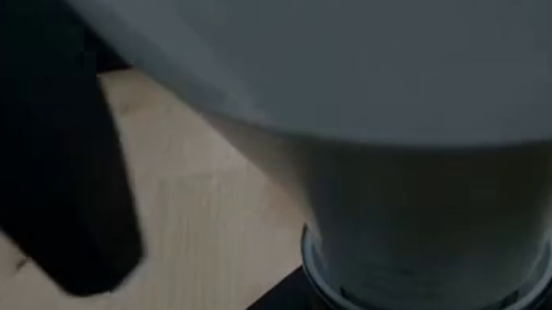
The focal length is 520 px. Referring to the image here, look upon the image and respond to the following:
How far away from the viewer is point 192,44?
0.045 meters

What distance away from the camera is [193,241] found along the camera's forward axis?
22.2cm

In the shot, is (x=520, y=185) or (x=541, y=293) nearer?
(x=520, y=185)

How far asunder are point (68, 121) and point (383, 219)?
0.032 meters

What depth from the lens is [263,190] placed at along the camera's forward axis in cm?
24.6

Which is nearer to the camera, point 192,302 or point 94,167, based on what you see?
point 94,167

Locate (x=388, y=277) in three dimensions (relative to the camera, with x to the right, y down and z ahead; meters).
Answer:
(0.015, 0.016, 0.066)

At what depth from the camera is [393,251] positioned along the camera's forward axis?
0.060 m

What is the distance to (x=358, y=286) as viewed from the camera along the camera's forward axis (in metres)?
0.072

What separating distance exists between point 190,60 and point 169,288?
0.546 ft

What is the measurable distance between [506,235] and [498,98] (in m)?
0.022

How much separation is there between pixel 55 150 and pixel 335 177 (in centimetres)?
2.5

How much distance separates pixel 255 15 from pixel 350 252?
3.5 cm

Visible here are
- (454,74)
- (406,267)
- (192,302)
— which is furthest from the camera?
(192,302)

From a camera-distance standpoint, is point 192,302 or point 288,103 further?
point 192,302

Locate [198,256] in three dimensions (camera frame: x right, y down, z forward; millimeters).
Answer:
(-29, 40, 213)

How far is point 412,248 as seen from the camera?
0.190 feet

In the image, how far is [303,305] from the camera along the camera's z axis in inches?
3.20

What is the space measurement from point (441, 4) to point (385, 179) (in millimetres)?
16

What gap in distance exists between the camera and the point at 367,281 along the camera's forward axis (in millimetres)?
69

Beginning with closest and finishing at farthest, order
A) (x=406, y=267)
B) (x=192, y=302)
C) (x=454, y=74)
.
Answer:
(x=454, y=74), (x=406, y=267), (x=192, y=302)

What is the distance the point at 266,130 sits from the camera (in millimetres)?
45

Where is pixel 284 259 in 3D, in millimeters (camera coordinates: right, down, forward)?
(4, 40, 200)
